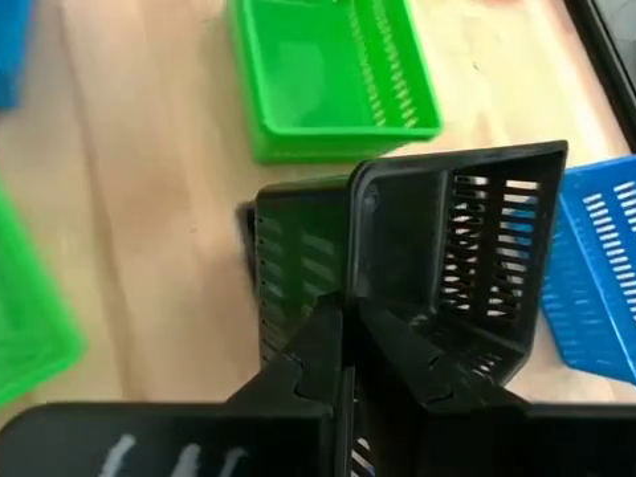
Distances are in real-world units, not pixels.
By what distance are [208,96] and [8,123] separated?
11.0cm

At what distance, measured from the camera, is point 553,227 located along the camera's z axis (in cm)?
19.9

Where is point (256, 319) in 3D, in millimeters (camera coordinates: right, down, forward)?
(-36, 47, 245)

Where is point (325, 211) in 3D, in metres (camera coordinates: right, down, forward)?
(0.002, -0.007, 0.114)

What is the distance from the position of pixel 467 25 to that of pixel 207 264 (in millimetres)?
327

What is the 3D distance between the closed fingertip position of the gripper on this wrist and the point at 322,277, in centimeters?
1.4

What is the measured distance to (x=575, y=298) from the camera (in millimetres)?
296

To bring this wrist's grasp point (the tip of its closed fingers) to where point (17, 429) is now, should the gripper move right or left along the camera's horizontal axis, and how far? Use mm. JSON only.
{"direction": "left", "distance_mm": 31}

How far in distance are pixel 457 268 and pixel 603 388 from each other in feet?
0.729

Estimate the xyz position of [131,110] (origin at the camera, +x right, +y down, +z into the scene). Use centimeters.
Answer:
(-10.9, -7.5, 24.6)

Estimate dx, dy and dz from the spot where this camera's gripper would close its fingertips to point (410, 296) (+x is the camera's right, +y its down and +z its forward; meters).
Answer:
(0.040, 0.010, 0.111)

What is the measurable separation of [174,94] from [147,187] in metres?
0.064

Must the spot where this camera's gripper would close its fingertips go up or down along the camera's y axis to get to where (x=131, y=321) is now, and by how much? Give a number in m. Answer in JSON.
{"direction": "down", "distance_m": 0.024}

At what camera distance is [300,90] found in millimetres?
295

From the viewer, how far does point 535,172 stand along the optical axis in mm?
196

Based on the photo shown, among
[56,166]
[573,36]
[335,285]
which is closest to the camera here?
[335,285]

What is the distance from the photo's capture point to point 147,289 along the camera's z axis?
8.83 inches

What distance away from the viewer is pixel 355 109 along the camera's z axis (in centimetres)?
30.9

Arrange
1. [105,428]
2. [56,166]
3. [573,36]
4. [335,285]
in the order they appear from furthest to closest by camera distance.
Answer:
[573,36] > [56,166] > [335,285] > [105,428]

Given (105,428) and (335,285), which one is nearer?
(105,428)

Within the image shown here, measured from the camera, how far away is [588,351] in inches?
11.74

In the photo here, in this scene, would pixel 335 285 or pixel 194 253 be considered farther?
pixel 194 253

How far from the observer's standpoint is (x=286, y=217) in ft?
0.427

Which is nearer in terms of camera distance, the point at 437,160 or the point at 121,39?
the point at 437,160

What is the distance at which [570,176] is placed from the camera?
32.6cm

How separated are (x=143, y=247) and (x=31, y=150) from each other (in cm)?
7.6

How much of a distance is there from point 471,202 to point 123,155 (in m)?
0.189
